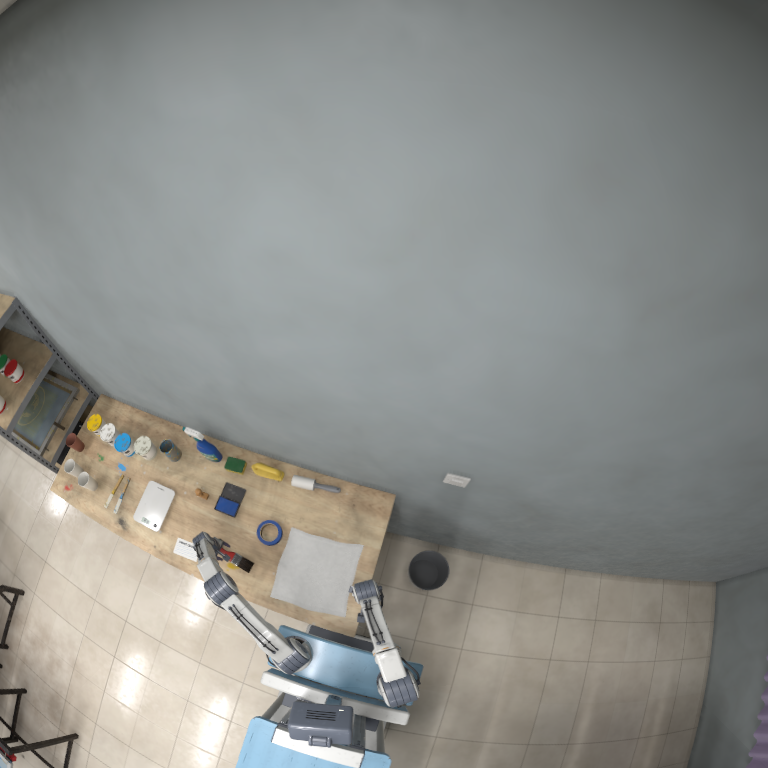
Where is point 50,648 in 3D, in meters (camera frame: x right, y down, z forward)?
(-2.509, 1.990, 1.629)

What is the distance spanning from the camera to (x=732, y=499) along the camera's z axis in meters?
0.97

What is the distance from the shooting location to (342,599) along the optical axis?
141.1 cm

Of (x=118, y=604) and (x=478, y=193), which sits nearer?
(x=478, y=193)

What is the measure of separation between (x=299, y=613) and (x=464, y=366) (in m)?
1.24

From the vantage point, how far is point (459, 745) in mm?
1620

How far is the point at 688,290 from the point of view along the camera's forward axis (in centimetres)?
48.6

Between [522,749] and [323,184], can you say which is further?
[522,749]

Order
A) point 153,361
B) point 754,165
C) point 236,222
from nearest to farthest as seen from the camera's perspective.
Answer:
point 754,165 → point 236,222 → point 153,361

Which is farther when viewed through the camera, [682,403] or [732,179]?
[682,403]

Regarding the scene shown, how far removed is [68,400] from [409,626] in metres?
2.51

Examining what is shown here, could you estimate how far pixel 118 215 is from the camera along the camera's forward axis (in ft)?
2.24

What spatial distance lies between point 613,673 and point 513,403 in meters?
2.54

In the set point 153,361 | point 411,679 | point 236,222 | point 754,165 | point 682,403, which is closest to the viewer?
point 754,165

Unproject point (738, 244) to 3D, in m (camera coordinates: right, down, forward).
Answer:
(0.536, -0.211, 0.383)

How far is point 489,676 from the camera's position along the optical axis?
1.89 metres

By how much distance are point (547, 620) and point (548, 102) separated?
2730 mm

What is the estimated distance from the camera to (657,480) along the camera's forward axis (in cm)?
100.0

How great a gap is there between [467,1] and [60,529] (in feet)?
11.92

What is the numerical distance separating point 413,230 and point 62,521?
3.36m

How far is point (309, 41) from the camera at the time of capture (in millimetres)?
351

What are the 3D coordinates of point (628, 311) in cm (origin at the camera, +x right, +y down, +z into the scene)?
(42.2, -12.5, 56.8)

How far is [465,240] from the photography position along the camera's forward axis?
566mm
